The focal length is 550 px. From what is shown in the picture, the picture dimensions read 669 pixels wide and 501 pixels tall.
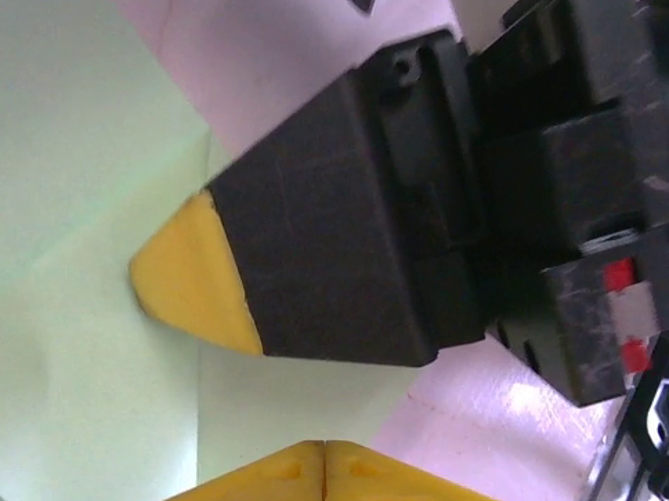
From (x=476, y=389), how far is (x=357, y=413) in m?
0.059

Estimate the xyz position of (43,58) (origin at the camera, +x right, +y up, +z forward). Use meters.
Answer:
(-0.068, 0.045, 0.125)

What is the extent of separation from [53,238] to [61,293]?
1.3 centimetres

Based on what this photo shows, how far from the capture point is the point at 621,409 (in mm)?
275

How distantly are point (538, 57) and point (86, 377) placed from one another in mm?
115

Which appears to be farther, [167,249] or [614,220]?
[167,249]

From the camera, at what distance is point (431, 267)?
0.359ft

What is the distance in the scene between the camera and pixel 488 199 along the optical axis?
4.20 inches

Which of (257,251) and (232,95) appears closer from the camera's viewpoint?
(257,251)

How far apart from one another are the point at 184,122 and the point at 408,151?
6.8 cm

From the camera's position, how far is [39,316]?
0.394ft

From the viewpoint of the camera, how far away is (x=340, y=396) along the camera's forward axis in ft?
0.556

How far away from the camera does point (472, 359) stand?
0.208m

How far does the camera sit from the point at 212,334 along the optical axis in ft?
0.368

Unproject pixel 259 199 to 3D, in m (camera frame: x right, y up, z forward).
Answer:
(-0.014, 0.010, 0.104)

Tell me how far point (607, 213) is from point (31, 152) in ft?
0.388

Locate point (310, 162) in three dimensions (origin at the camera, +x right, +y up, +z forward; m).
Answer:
(-0.005, 0.017, 0.102)

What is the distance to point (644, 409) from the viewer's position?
278mm

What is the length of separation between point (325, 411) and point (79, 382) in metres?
0.073

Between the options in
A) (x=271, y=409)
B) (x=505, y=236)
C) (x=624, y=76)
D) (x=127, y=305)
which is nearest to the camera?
(x=624, y=76)

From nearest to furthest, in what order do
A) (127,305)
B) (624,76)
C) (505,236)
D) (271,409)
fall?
(624,76) < (505,236) < (127,305) < (271,409)

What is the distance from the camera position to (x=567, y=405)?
24.6cm
